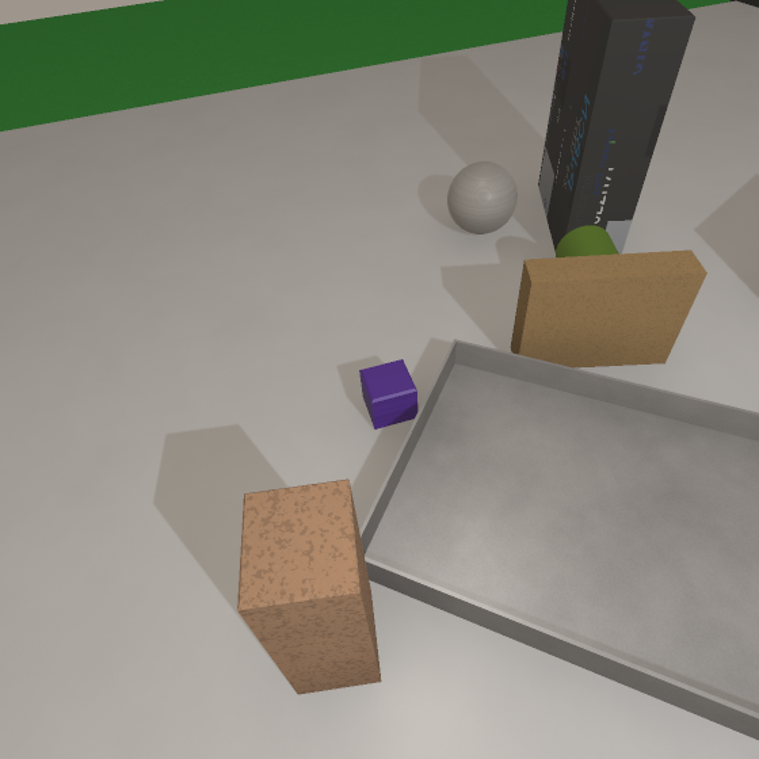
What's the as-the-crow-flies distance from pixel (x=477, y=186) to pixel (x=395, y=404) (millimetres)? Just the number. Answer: 205
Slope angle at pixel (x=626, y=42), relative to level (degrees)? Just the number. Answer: 90
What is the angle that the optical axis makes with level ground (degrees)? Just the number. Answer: 47
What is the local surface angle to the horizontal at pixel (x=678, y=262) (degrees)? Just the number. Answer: 0
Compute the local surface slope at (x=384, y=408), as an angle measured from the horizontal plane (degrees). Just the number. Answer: 90
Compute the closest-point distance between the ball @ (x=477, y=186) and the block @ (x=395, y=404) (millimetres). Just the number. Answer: 164
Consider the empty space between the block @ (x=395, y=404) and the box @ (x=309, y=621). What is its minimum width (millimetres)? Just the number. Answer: 96
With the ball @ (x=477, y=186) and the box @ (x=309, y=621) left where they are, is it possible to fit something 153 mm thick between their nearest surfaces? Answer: yes
